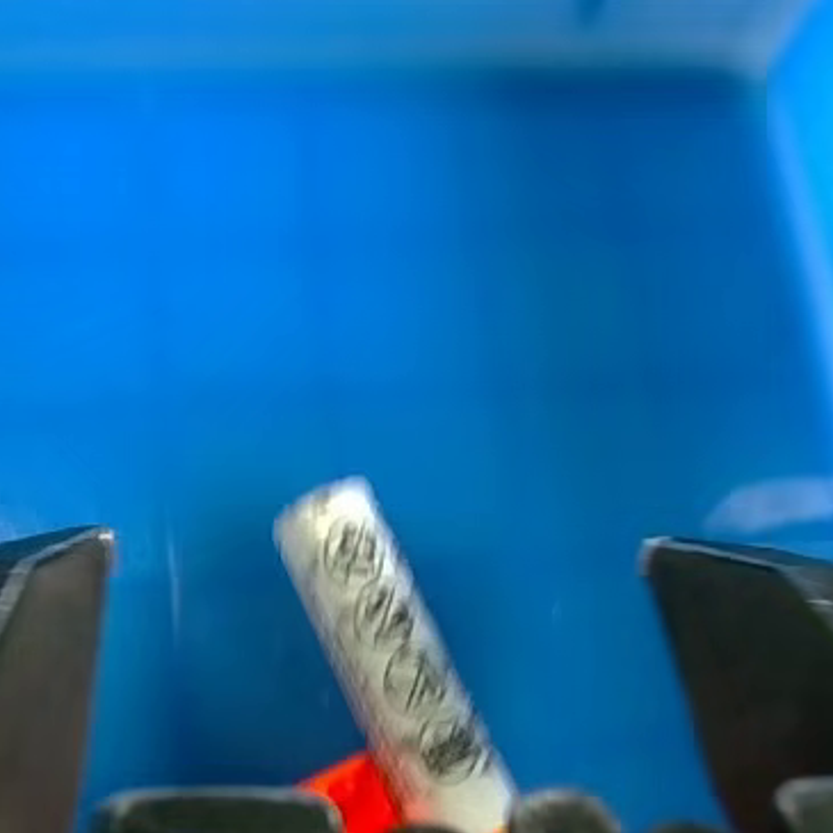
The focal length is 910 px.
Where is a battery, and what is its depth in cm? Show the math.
Location: (437, 758)
Edges: (348, 695), (443, 650)
Size in the image = sqrt((443 - 348)^2 + (695 - 650)^2) = 105 px
True size ≈ 1.3 cm
Distance = focal length * true size / size in the image = 910 * 1.3 / 105 = 11.3 cm
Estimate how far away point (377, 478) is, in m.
0.125
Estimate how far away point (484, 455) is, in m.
0.127
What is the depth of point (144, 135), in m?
0.139
